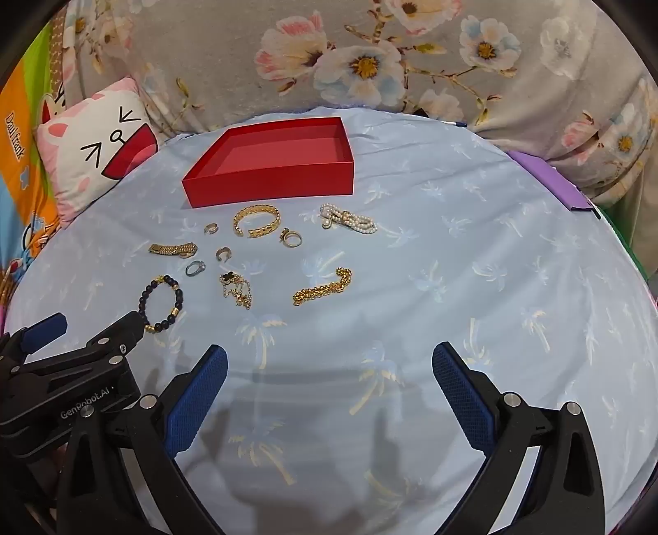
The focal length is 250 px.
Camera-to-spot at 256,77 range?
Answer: Approx. 47.2 cm.
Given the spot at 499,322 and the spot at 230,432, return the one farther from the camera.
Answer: The spot at 499,322.
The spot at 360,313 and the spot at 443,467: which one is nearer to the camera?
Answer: The spot at 443,467.
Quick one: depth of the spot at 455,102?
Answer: Approx. 48.7 cm.
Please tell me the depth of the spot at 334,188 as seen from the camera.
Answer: Approx. 32.7 cm.
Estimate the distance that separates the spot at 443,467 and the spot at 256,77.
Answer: Approx. 76.1 cm.
